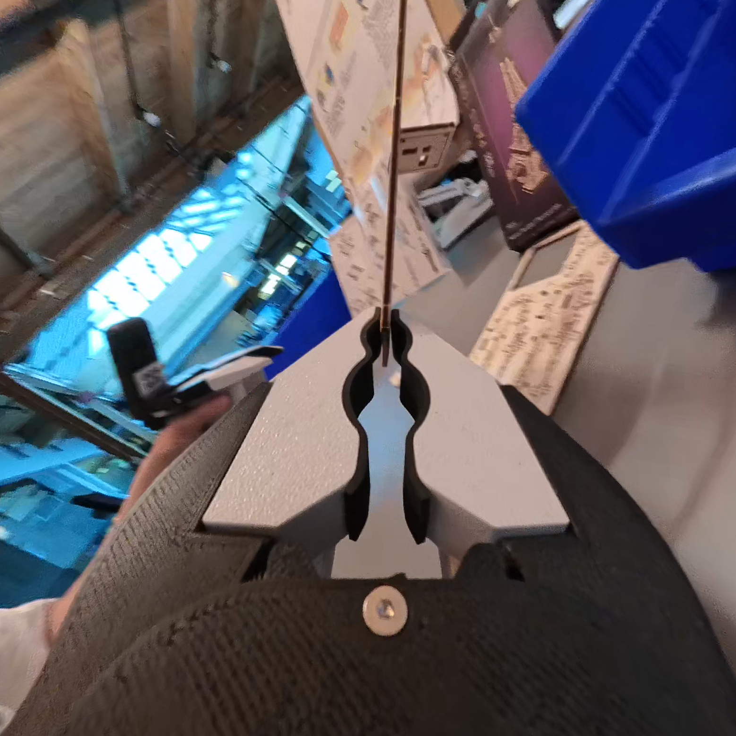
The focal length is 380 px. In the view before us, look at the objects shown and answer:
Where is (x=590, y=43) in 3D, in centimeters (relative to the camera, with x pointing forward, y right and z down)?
(14.0, 8.9, -13.0)

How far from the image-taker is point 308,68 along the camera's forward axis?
55.0 centimetres

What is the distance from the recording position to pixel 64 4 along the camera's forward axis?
2357 millimetres

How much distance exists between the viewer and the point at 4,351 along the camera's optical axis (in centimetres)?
448.3

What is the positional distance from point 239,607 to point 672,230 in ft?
0.520

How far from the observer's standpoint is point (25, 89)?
3.042 metres

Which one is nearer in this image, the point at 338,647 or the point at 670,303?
the point at 338,647

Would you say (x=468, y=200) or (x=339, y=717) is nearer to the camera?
(x=339, y=717)

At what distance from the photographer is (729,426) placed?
110mm

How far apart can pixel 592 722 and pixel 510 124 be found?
0.344 metres

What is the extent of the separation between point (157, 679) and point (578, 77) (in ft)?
0.670

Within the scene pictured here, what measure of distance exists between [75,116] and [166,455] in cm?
481.2

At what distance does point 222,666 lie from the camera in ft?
0.158

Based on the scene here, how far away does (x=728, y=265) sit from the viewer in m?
0.135

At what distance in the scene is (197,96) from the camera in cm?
438.4

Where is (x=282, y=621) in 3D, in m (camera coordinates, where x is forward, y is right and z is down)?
(0.051, -0.011, 0.032)

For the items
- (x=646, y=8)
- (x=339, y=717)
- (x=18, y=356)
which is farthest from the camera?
(x=18, y=356)

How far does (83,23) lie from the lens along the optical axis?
269.5cm

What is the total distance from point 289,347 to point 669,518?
609 millimetres

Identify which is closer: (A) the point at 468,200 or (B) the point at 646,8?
(B) the point at 646,8

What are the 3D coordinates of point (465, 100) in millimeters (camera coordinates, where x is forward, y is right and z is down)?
(315, 87, -236)

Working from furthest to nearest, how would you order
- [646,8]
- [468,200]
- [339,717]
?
[468,200]
[646,8]
[339,717]

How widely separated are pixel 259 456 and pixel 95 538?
20.837 ft
